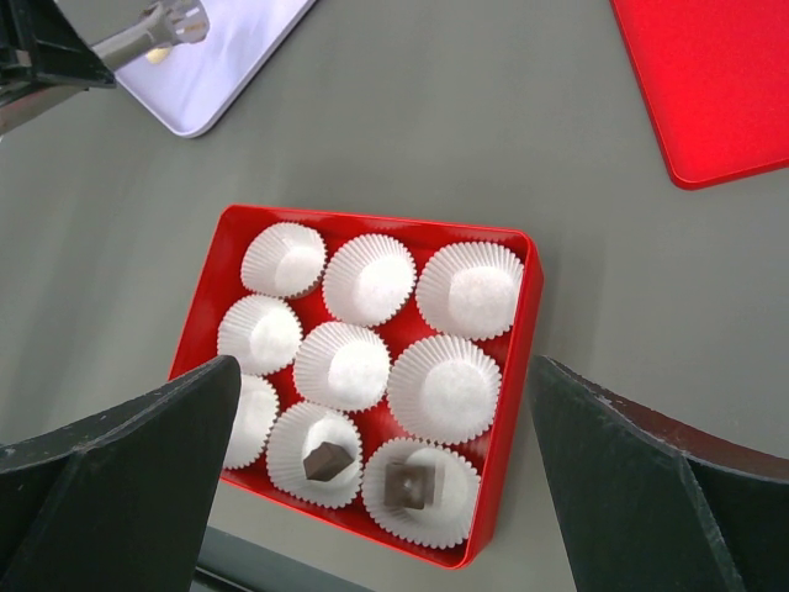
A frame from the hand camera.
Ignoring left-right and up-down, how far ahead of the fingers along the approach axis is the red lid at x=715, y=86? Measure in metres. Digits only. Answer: 0.241
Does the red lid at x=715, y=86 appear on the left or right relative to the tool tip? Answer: right
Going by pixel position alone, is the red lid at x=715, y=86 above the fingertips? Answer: yes
